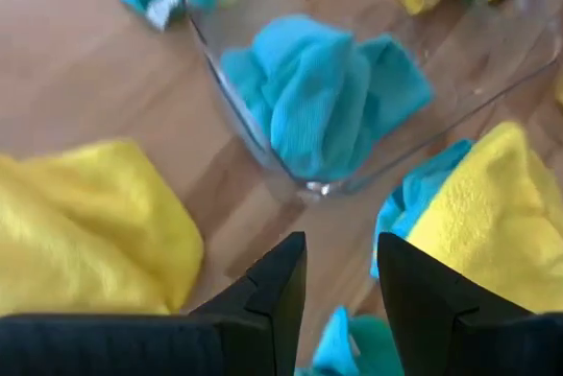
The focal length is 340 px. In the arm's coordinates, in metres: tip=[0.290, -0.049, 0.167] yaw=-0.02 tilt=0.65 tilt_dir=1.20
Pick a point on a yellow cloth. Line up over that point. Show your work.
Yellow cloth: at (91, 239)
Where the gripper would land: (273, 267)
Gap right in the picture ≈ -0.127 m
Gap up in the picture ≈ 0.016 m
Picture right, in the arm's axes = (cos(yaw), sin(yaw)) = (cos(-0.02), sin(-0.02)) = (1.000, -0.020)
Picture up, in the arm's axes = (-sin(yaw), cos(yaw)) = (0.020, 1.000)
Move = gap right * picture right + gap up * picture up = -0.127 * (1.000, -0.020) + 0.016 * (0.020, 1.000) = (-0.127, 0.019) m
Target = tip + move = (0.290, -0.049) + (-0.127, 0.019) = (0.163, -0.030) m
Distance to move = sqrt((-0.127)^2 + 0.019^2) = 0.128 m
Lined up already (within 0.02 m)? 0.128 >= 0.02, so no
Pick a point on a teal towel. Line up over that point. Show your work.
Teal towel: at (329, 89)
Where the gripper would land: (273, 267)
Gap right in the picture ≈ 0.028 m
Gap up in the picture ≈ 0.127 m
Picture right, in the arm's axes = (cos(yaw), sin(yaw)) = (cos(-0.02), sin(-0.02)) = (1.000, -0.020)
Picture up, in the arm's axes = (-sin(yaw), cos(yaw)) = (0.020, 1.000)
Move = gap right * picture right + gap up * picture up = 0.028 * (1.000, -0.020) + 0.127 * (0.020, 1.000) = (0.031, 0.126) m
Target = tip + move = (0.290, -0.049) + (0.031, 0.126) = (0.321, 0.077) m
Distance to move = sqrt(0.031^2 + 0.126^2) = 0.130 m
Lined up already (within 0.02 m)? 0.130 >= 0.02, so no
